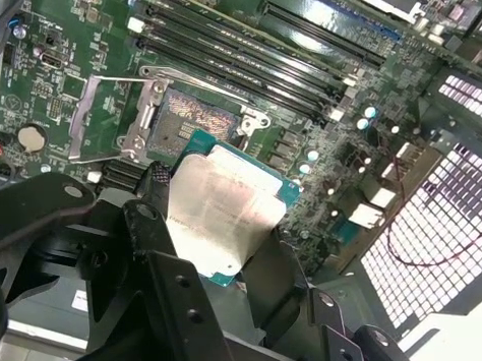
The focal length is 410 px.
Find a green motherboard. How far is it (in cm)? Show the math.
Position in the image: (310, 82)
Edge pixels: (21, 29), (389, 155)
Apparent span = sqrt((389 - 21)^2 + (155 - 29)^2) = 389 px
Physical span: about 28.0 cm
Distance from the camera = focal length * physical span / apparent span = 410 * 28.0 / 389 = 29.5 cm
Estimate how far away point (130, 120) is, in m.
0.304
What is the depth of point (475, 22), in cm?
25.2
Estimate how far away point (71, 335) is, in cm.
22.8
